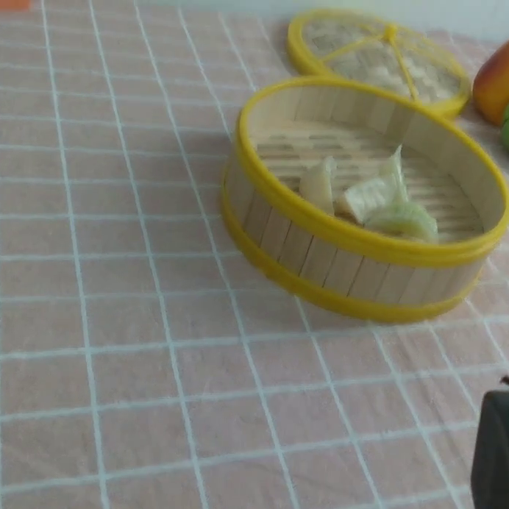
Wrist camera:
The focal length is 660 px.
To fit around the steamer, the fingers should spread 19.6 centimeters.
